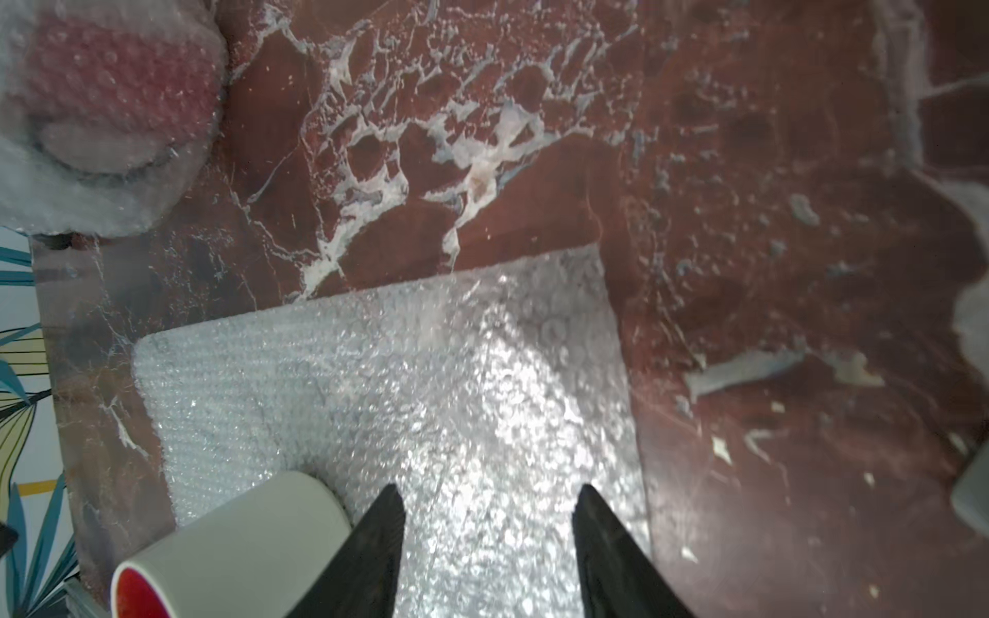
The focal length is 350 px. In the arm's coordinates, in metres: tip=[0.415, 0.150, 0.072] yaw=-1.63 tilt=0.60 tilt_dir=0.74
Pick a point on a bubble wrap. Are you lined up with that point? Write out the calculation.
Bubble wrap: pixel (451, 384)
Where the gripper would land if lowered straight down: (548, 424)
Error right in the picture ≈ -0.049 m
Error up in the picture ≈ 0.010 m
Picture right, in the arm's axes = (cos(yaw), sin(yaw)) = (cos(-1.63), sin(-1.63)) = (-0.059, -0.998)
Picture up, in the arm's axes = (-sin(yaw), cos(yaw)) = (0.998, -0.059)
Move = error right · picture right + error up · picture up = -0.049 · (-0.059, -0.998) + 0.010 · (0.998, -0.059) = (0.013, 0.048) m
Target = tip + move = (0.415, 0.150) + (0.013, 0.048) = (0.428, 0.198) m
Distance to move = √(0.013² + 0.048²) = 0.050 m
Lined up (within 0.02 m)? 0.050 ≥ 0.02, so no
